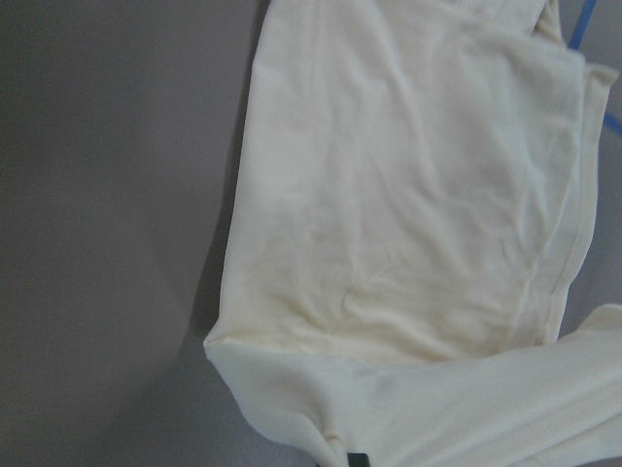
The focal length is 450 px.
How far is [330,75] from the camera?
0.283 m

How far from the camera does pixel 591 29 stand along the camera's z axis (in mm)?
352

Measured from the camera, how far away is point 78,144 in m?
0.246

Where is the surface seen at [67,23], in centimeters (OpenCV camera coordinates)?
(-12.7, -11.1, 23.5)

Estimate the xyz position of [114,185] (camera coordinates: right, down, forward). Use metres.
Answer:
(-0.111, -0.029, 0.255)

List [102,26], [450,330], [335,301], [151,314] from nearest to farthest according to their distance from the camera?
[102,26]
[151,314]
[335,301]
[450,330]

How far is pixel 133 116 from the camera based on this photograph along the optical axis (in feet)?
0.829

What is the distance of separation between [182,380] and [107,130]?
15.7 centimetres

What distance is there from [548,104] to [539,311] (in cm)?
16.6

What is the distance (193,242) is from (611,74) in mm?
352

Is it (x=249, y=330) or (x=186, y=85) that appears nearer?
(x=186, y=85)

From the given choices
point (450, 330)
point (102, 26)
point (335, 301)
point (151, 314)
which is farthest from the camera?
point (450, 330)

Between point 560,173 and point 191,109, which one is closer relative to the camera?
point 191,109

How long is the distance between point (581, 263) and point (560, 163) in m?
0.093

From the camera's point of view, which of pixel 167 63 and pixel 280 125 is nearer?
pixel 167 63

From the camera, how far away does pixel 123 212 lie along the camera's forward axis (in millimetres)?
259

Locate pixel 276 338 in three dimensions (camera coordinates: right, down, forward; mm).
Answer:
(-23, 66, 294)

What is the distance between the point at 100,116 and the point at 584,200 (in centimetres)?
36.7

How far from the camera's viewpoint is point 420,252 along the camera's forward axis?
32.6 centimetres

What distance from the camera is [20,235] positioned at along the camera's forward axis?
0.243 meters

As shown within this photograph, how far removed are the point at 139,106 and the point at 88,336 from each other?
0.135 meters

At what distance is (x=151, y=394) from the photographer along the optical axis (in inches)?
11.07

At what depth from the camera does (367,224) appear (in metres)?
0.307
